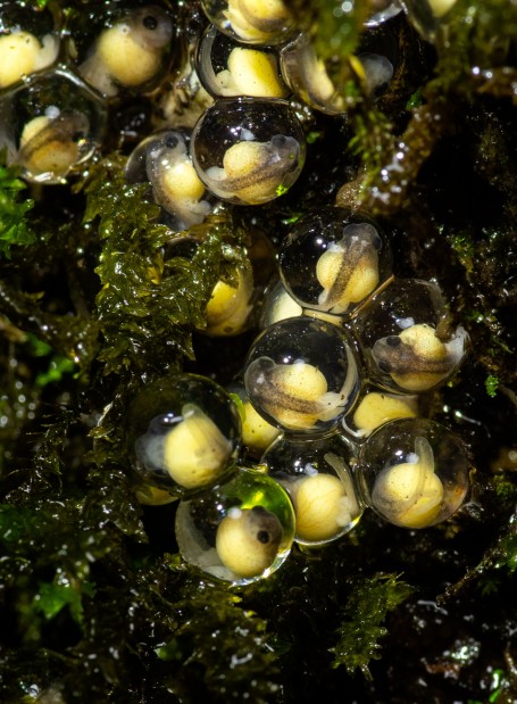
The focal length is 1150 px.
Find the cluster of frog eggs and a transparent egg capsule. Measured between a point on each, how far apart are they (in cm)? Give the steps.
Cluster of frog eggs: at (310, 410), depth ≈ 4.9 cm
Transparent egg capsule: at (182, 433), depth ≈ 4.7 cm
Offset in the image plane ≈ 0.5 cm
Depth offset = 4.9 − 4.7 = 0.2 cm
Distance = √(offset in the image plane² + depth offset²) = √(0.5² + 0.2²) = 0.5 cm
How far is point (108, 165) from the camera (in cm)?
5.5
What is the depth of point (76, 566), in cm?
4.8
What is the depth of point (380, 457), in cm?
5.0
